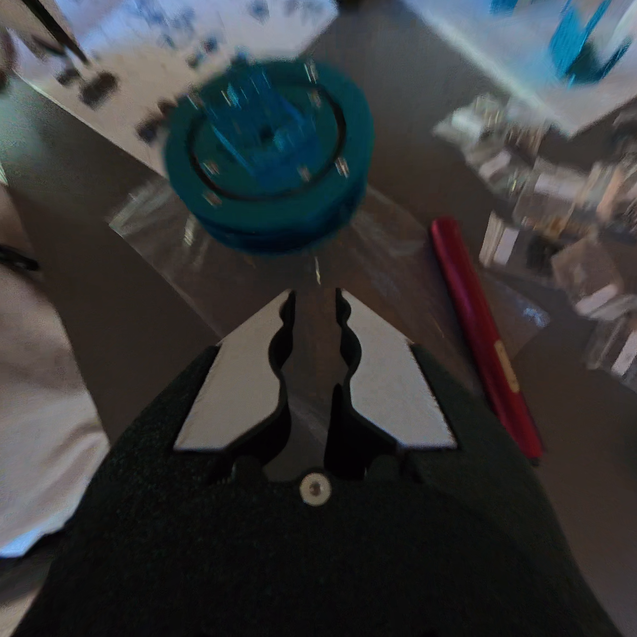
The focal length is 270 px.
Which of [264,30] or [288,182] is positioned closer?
[288,182]

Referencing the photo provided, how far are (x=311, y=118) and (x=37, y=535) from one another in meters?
0.32

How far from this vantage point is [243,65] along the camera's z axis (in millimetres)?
163

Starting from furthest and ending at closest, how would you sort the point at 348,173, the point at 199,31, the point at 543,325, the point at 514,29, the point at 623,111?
the point at 199,31 → the point at 514,29 → the point at 623,111 → the point at 543,325 → the point at 348,173

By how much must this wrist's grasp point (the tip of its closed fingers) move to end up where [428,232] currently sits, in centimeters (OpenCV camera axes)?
(8.8, -5.3, 5.9)

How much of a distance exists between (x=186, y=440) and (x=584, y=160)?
1.095 ft

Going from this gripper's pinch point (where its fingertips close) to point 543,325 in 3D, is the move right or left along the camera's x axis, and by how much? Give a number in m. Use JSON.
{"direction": "right", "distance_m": 0.159}

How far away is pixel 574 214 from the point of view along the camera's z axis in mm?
205

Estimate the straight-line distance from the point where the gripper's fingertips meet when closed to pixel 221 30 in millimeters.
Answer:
333

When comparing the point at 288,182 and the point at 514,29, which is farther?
the point at 514,29

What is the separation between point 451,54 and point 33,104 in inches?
16.53

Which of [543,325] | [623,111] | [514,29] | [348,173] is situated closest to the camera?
[348,173]

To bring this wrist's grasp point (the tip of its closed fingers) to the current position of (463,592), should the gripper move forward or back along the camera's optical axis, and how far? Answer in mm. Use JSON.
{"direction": "back", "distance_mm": 113}

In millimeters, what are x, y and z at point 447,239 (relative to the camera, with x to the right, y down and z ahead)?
(93, -57, 193)

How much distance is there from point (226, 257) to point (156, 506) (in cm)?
19.1

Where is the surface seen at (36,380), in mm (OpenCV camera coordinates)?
(-200, 44, 190)

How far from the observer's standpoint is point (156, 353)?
0.20 meters

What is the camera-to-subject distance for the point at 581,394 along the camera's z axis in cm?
17.6

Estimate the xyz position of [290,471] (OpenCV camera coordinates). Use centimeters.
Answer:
(-1.8, 10.0, 17.5)

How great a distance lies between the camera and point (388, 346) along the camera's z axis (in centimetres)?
9.3

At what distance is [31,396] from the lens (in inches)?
7.30

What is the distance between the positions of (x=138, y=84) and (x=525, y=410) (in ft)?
1.44

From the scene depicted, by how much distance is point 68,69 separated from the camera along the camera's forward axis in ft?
0.92

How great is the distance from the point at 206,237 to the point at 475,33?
321 mm

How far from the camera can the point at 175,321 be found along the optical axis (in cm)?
20.6

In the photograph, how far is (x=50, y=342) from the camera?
7.91 inches
